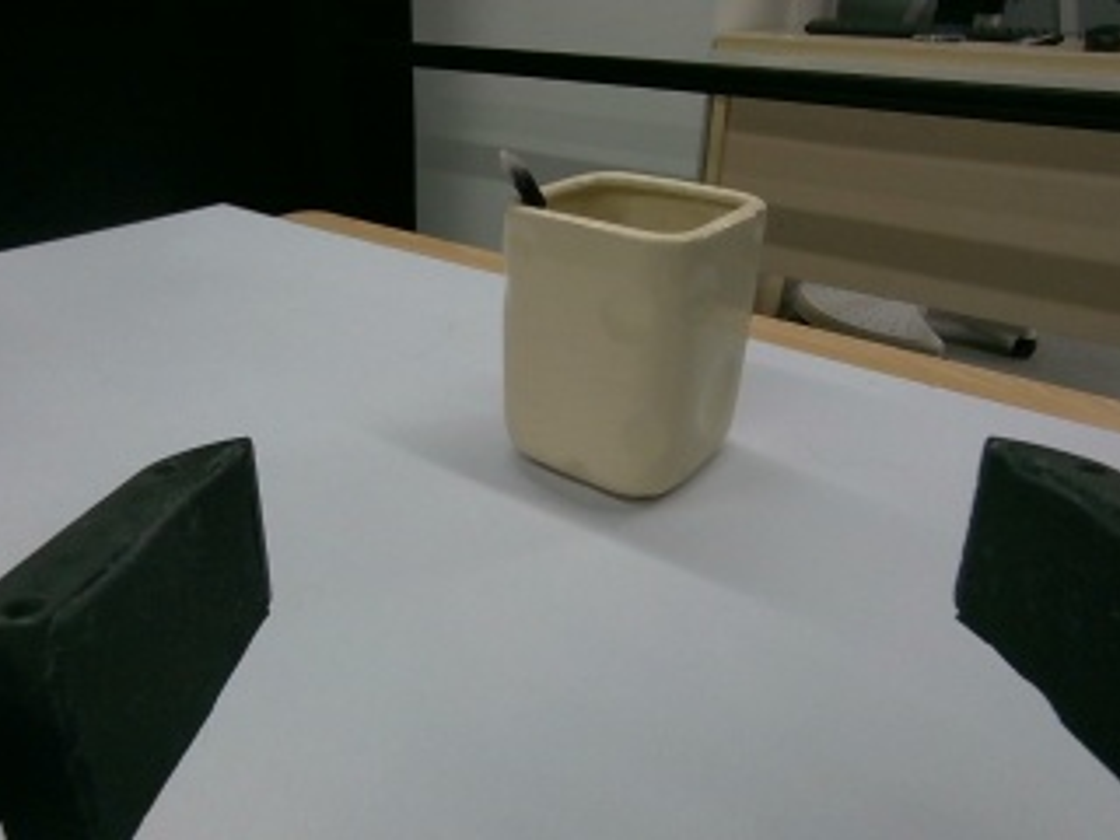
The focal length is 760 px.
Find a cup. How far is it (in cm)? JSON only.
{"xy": [628, 334], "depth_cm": 26.0}
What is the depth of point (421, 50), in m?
1.38
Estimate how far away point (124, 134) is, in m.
1.31
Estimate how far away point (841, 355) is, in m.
0.49
